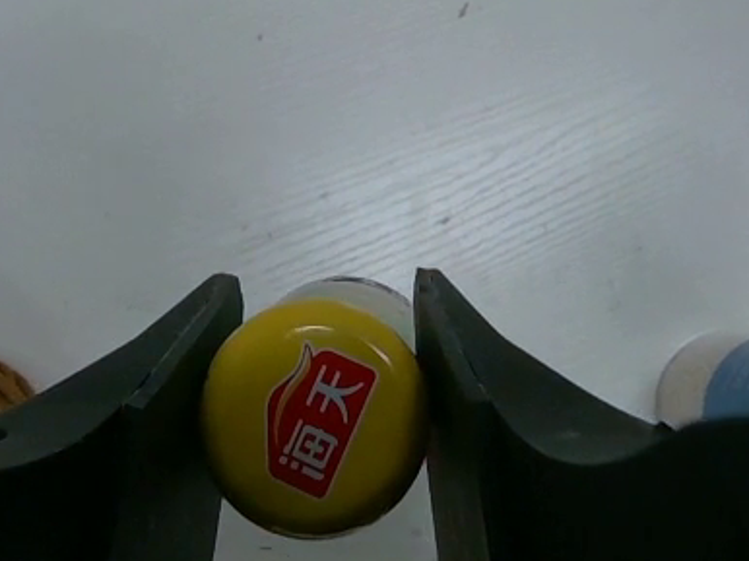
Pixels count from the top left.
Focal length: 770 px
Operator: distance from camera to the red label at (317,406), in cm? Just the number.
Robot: 10.3
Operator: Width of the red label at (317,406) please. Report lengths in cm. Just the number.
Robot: 1.2
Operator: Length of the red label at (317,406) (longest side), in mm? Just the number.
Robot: 19
